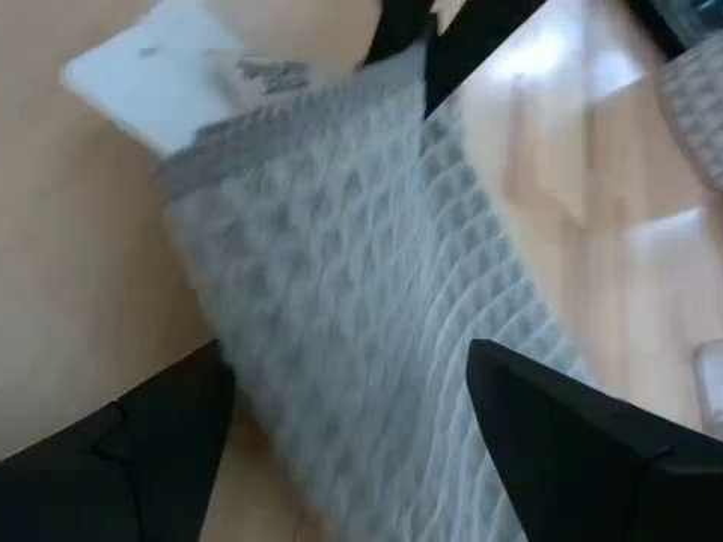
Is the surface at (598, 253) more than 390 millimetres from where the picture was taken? no
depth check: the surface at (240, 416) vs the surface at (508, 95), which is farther surface at (508, 95)
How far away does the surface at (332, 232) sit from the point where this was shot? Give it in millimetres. 91
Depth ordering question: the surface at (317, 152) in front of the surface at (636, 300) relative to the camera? yes
